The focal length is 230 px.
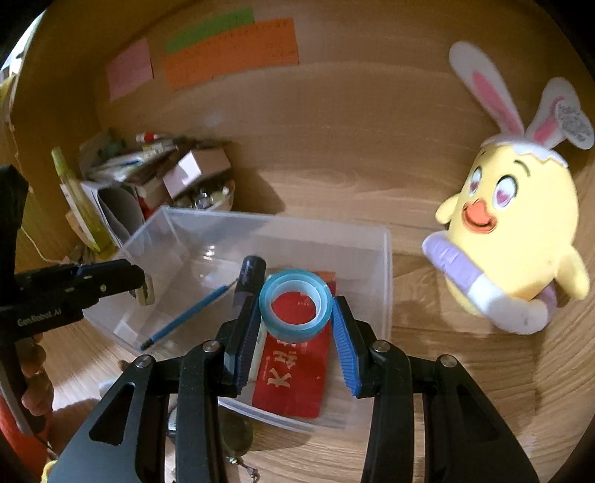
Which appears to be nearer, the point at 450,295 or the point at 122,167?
the point at 450,295

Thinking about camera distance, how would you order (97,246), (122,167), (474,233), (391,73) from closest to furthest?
(474,233) → (391,73) → (122,167) → (97,246)

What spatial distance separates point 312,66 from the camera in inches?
7.81

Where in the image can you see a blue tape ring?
[296, 305]

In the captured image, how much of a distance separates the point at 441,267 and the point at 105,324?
327mm

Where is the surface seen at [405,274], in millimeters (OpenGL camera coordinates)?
(129, -31, -239)

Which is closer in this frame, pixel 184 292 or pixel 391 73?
pixel 391 73

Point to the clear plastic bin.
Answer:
(387, 260)

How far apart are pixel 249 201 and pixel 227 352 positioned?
0.309 metres

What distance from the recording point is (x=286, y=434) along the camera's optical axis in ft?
0.442

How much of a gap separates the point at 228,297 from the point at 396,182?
24.4cm

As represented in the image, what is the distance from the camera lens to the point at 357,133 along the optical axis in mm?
239

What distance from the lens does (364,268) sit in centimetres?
22.0

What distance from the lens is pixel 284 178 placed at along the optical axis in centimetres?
31.2

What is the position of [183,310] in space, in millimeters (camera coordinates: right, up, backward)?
(-122, -71, -230)

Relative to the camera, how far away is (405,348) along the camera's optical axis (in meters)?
0.177

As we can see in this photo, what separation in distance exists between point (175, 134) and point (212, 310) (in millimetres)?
286

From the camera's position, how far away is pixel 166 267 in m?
0.259

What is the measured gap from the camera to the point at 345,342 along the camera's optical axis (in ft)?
0.283
